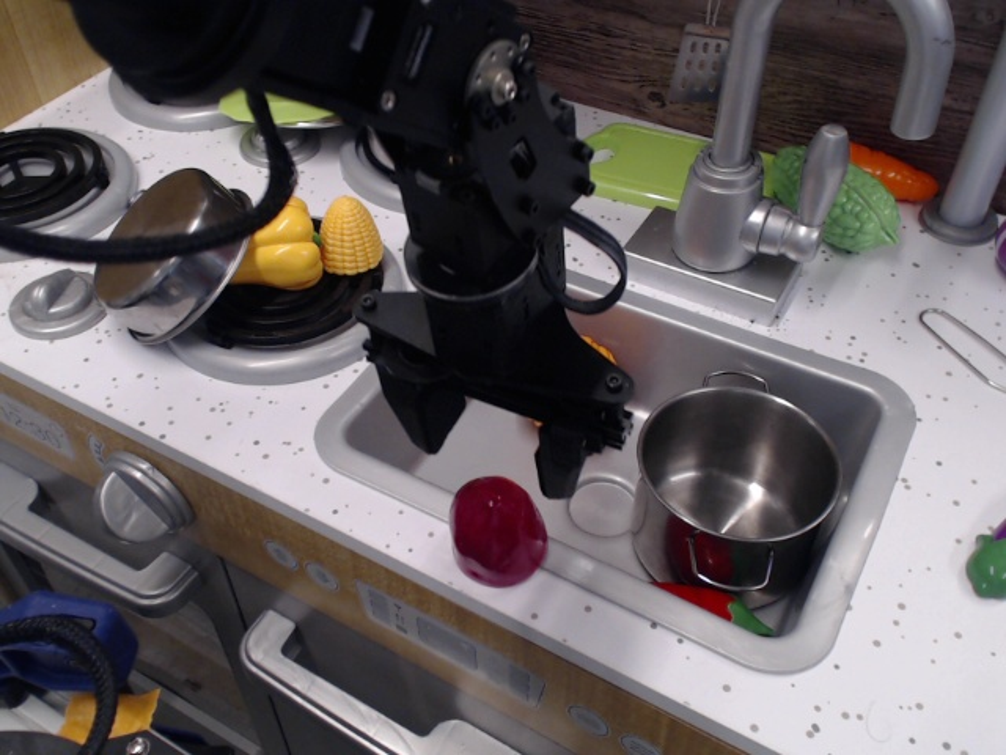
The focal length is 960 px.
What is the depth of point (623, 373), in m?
0.304
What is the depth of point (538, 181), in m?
0.251
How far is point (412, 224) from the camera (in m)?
0.271
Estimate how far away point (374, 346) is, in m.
0.345
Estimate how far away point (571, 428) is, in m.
0.311
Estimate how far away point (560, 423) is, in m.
0.313
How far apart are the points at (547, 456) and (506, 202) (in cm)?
11.0
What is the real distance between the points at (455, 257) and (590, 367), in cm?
6.5
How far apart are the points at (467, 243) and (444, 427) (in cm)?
13.0
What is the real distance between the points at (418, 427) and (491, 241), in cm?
11.2
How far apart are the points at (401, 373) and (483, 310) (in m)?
0.062
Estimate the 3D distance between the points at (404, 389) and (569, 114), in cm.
11.9
